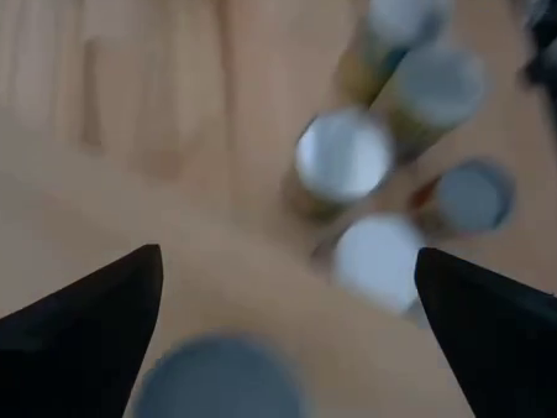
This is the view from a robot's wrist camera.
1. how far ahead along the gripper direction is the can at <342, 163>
The axial distance from the jaws to the can at <342, 163> is 0.177 meters.
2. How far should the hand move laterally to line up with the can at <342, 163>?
The off-center distance of the can at <342, 163> from the gripper centerline is 0.046 meters to the right.
